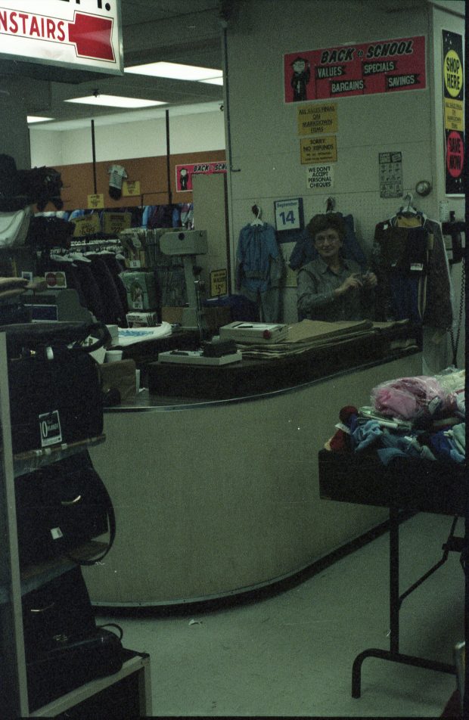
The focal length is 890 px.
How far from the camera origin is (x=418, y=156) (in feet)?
17.4

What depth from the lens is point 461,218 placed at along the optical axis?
5.55 metres

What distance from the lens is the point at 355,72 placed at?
17.8 feet

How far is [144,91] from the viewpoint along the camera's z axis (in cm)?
1023

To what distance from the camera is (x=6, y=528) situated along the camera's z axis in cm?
207

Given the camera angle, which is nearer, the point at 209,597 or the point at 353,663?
the point at 353,663

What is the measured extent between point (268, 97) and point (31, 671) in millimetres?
4442

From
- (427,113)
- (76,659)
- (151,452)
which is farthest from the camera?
(427,113)

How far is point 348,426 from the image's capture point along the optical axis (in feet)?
9.80

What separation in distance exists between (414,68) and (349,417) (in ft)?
9.94

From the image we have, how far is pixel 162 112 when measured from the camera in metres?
12.8

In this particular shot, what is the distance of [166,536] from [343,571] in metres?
0.92

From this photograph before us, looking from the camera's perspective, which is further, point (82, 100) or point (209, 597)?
point (82, 100)

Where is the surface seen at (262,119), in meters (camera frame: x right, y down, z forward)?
(0.19, -1.58, 5.83)

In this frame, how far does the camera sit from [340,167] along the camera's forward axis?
5.59 m

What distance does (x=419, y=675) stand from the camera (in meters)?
3.02

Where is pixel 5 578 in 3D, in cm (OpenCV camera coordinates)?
(-54, 51, 208)

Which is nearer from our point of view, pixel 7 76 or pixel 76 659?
pixel 76 659

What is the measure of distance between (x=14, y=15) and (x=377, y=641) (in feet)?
8.73

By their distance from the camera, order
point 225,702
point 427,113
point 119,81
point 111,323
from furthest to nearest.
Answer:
point 119,81, point 111,323, point 427,113, point 225,702

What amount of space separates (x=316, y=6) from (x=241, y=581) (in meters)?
3.69

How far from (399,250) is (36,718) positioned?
3827 mm

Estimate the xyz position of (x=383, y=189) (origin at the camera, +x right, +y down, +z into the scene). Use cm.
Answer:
(92, -105, 545)
